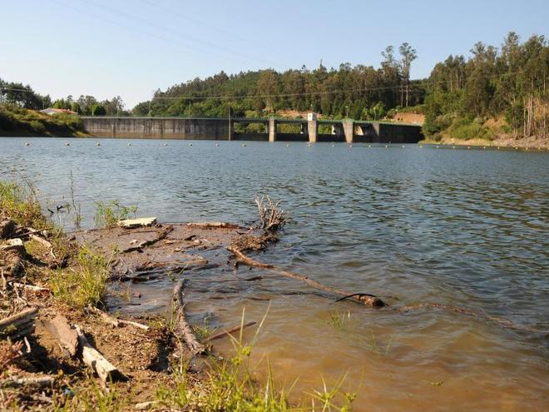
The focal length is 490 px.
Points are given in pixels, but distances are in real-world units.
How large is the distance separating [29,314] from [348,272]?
778 cm

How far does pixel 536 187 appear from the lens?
32.4 metres

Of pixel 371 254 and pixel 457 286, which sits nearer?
pixel 457 286

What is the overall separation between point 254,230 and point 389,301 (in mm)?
6738

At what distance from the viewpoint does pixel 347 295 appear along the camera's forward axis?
963cm

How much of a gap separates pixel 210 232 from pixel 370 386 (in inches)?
366

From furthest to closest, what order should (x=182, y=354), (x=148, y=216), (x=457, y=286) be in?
(x=148, y=216) → (x=457, y=286) → (x=182, y=354)

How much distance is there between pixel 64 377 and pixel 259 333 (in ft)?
11.5

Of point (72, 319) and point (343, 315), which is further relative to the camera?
point (343, 315)

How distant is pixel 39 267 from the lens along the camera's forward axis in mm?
9075

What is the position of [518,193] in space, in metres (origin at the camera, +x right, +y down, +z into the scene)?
(13.90, -0.71, 29.06)

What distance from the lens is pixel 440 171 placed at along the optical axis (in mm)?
47241

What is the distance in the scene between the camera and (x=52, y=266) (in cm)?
948

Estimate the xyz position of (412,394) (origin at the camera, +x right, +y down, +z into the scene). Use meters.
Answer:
(1.70, 2.31, 6.16)

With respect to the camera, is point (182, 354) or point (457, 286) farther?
point (457, 286)

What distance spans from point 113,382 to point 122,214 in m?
11.8

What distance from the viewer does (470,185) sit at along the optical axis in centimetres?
3387

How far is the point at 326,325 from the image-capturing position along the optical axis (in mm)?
8223

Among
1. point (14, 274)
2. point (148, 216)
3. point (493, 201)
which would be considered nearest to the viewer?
point (14, 274)

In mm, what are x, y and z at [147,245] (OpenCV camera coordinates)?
(-3386, 1044, 12844)

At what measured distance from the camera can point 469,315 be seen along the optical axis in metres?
9.07

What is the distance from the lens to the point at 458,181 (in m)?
37.0

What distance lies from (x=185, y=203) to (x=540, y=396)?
666 inches
